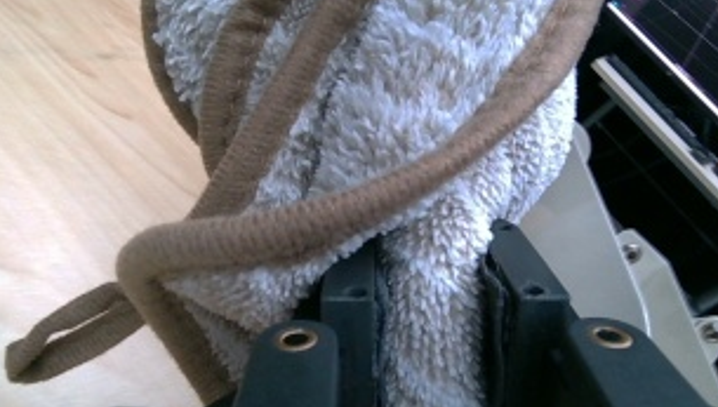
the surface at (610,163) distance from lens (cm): 188.0
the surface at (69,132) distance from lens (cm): 26.4
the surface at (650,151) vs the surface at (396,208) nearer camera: surface at (396,208)
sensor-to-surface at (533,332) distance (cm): 7.2
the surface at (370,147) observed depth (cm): 8.3
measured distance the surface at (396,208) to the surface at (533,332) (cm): 2.7
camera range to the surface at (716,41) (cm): 155.6
